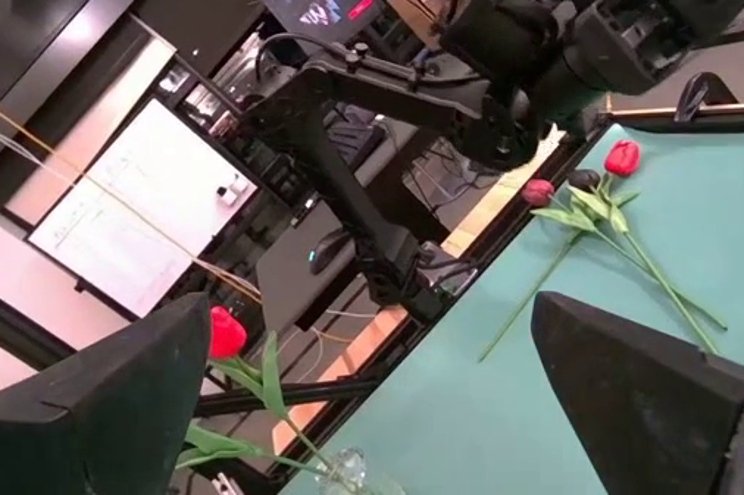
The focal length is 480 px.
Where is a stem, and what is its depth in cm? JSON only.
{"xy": [699, 331], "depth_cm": 40.0}
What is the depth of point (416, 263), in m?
0.67
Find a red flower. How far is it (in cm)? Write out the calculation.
Pixel: (624, 157)
Edges: (616, 174), (632, 141)
Apparent size = sqrt((632 - 616)^2 + (174 - 141)^2) = 37 px
Actual size ≈ 4.8 cm
Distance = focal length * actual size / apparent size = 480 * 4.8 / 37 = 62.3 cm
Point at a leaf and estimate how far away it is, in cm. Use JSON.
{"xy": [274, 401], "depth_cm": 42.3}
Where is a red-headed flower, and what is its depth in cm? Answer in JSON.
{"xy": [538, 191], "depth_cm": 66.1}
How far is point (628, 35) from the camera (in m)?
0.26
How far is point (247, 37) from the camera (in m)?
3.43
